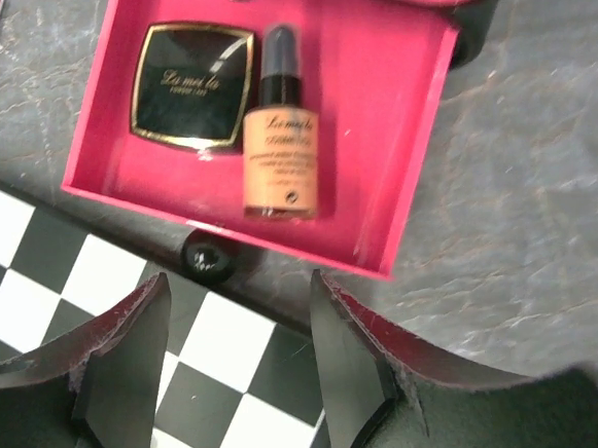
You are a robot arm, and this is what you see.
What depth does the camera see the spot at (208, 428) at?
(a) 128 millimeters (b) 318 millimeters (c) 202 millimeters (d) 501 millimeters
(c) 202 millimeters
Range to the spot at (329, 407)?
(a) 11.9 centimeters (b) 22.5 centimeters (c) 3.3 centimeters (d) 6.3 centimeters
(a) 11.9 centimeters
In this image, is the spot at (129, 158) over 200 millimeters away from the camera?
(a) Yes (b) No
(a) Yes
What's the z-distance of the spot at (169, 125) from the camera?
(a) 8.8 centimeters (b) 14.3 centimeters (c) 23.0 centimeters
(c) 23.0 centimeters
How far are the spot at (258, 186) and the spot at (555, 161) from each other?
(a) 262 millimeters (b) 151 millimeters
(b) 151 millimeters
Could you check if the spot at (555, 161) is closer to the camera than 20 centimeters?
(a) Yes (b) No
(b) No
